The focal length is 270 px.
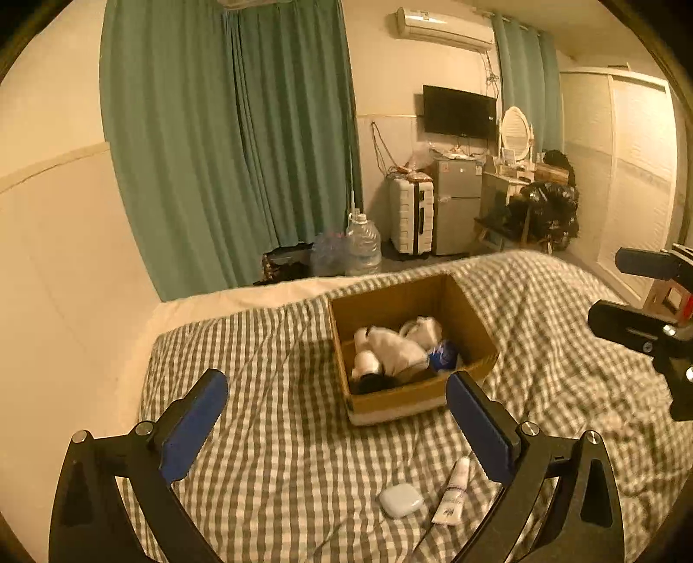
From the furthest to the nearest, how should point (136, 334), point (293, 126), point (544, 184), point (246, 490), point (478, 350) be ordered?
point (293, 126)
point (544, 184)
point (136, 334)
point (478, 350)
point (246, 490)

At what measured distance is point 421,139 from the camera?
5.903 ft

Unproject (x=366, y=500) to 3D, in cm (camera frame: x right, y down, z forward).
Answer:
(3.5, 25.8, 26.5)

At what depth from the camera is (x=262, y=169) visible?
5.764ft

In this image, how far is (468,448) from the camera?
1.021 feet

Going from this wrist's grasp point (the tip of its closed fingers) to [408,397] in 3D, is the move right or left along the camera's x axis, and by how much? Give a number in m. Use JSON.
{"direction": "right", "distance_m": 0.087}

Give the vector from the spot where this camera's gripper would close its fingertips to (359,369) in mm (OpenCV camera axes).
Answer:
(32, 78, 274)

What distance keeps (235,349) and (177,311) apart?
0.364 meters

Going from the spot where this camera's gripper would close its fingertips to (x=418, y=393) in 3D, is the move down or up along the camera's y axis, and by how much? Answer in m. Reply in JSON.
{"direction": "down", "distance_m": 0.085}

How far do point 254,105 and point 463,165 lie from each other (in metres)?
1.584

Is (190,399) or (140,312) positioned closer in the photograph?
(190,399)

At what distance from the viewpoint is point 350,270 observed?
1732mm

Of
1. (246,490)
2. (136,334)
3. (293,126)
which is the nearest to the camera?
(246,490)

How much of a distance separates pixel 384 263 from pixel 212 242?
1207mm

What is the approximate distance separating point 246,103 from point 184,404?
2041 millimetres

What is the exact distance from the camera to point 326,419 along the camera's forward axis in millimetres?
371

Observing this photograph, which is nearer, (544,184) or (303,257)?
(544,184)

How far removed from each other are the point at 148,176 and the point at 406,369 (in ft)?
3.121

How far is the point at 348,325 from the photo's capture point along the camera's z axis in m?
0.467

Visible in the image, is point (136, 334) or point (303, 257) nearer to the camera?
point (136, 334)

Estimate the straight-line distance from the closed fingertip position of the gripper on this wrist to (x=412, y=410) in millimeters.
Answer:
263

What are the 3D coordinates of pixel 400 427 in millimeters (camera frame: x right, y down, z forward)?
(93, 196, 361)

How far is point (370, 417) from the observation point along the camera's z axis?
0.331 meters

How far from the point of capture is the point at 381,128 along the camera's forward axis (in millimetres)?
1745

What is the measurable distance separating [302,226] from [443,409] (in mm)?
1905

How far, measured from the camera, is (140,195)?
2.077 ft

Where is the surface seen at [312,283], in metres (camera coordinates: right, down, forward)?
(-0.074, -0.037, 0.746)
